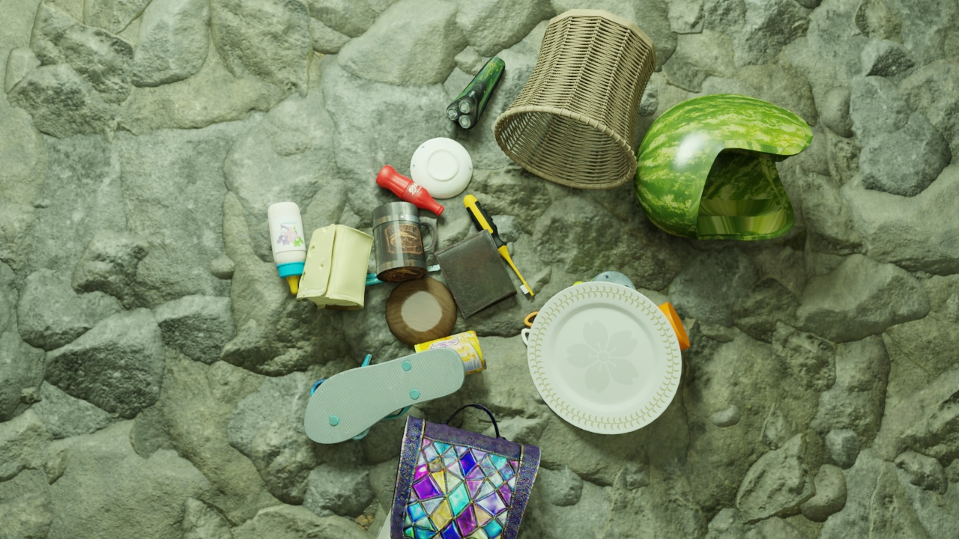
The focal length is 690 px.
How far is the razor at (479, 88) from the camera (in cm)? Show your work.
Opposite edges: (500, 57), (455, 123)
Physical size across the view ≈ 13.1 cm
Size in the image = sqrt((500 - 455)^2 + (123 - 57)^2) = 80 px
Distance from the camera = focal length * physical size / size in the image = 690 * 13.1 / 80 = 113.0 cm
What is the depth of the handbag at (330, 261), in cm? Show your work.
Opposite edges: (341, 224), (329, 307)
Physical size across the view ≈ 12.8 cm
Size in the image = sqrt((341 - 329)^2 + (307 - 224)^2) = 84 px
Distance from the camera = focal length * physical size / size in the image = 690 * 12.8 / 84 = 105.1 cm
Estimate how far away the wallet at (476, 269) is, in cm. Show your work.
Opposite edges: (457, 242), (490, 306)
Physical size across the view ≈ 11.6 cm
Size in the image = sqrt((490 - 457)^2 + (306 - 242)^2) = 72 px
Distance from the camera = focal length * physical size / size in the image = 690 * 11.6 / 72 = 111.2 cm
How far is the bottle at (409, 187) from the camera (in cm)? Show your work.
Opposite edges: (379, 172), (442, 214)
Physical size across the view ≈ 12.4 cm
Size in the image = sqrt((442 - 379)^2 + (214 - 172)^2) = 76 px
Distance from the camera = focal length * physical size / size in the image = 690 * 12.4 / 76 = 112.6 cm
